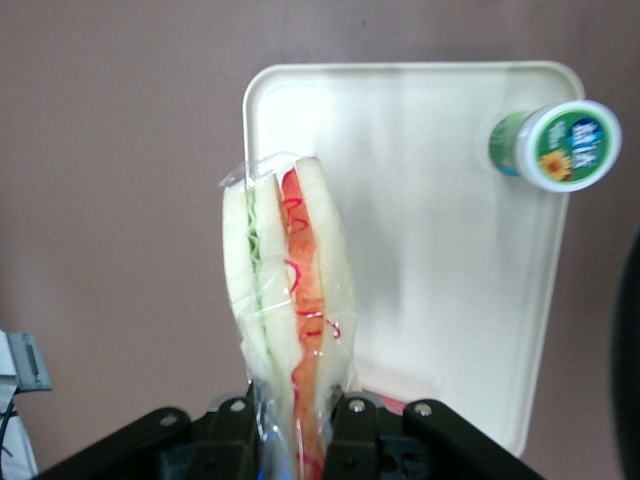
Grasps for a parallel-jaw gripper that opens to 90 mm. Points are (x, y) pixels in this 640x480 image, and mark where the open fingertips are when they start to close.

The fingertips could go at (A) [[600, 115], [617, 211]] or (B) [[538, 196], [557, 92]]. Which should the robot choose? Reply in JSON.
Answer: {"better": "B", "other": "finger_hits_object"}

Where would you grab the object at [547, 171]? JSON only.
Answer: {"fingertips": [[537, 200], [559, 88]]}

